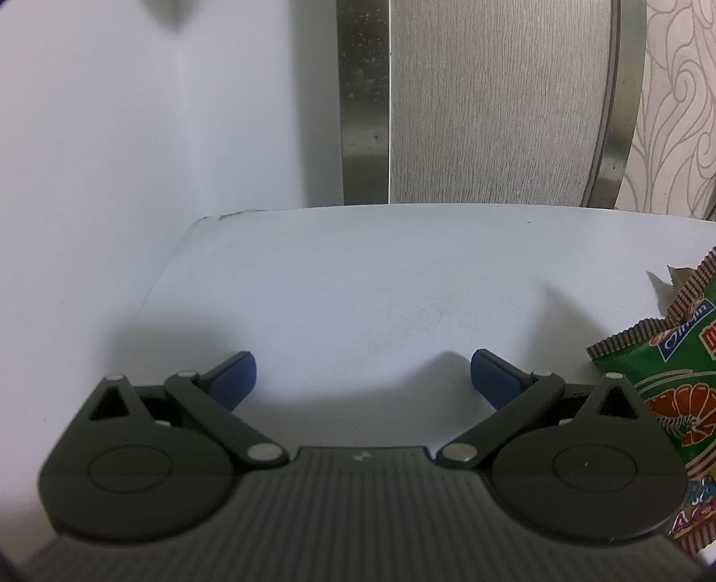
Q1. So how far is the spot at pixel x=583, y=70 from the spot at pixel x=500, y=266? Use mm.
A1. 292

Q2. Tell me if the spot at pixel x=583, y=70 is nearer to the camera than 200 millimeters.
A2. No

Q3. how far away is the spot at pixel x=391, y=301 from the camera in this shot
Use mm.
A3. 200

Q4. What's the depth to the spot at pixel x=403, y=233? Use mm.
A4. 259

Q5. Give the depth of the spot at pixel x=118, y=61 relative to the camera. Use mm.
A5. 198

